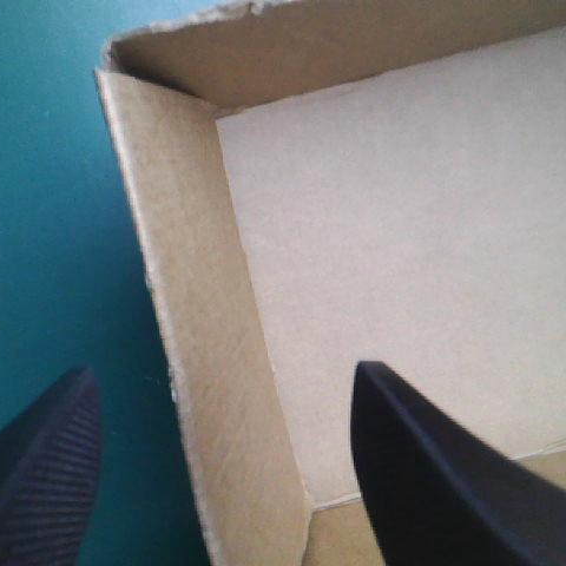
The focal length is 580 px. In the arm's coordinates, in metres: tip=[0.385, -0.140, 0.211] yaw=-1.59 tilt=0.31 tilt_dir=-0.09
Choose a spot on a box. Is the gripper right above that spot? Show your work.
Box: at (363, 179)
Going straight down, the gripper lands at: (222, 343)
Gap right in the picture: about 0.063 m
Gap up in the picture: about 0.054 m
Picture right, in the arm's axes = (cos(yaw), sin(yaw)) = (cos(-1.59), sin(-1.59)) = (-0.019, -1.000)
Picture up, in the arm's axes = (-sin(yaw), cos(yaw)) = (1.000, -0.019)
Move = gap right * picture right + gap up * picture up = 0.063 * (-0.019, -1.000) + 0.054 * (1.000, -0.019) = (0.053, -0.064) m
Target = tip + move = (0.385, -0.140) + (0.053, -0.064) = (0.438, -0.204) m
Length of the move = sqrt(0.053^2 + (-0.064)^2) = 0.083 m
Lined up (within 0.02 m)? 0.083 >= 0.02, so no
